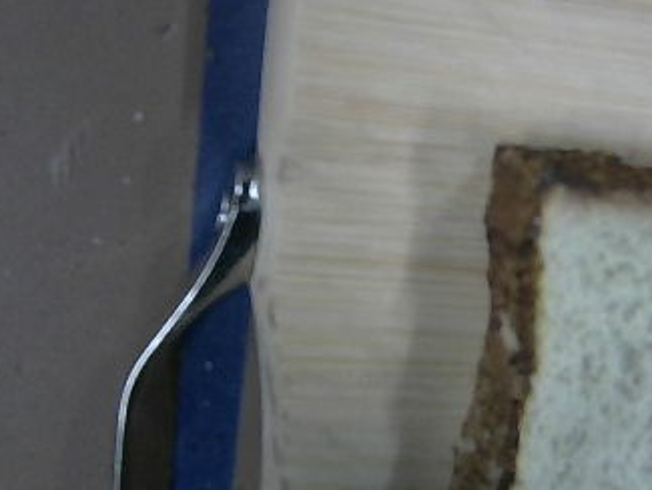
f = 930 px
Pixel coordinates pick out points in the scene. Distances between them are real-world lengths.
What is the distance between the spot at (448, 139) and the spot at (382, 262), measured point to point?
I get 20mm.

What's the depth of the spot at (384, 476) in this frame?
It's about 143mm away.

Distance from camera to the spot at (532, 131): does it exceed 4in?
Yes

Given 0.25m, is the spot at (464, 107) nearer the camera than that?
Yes

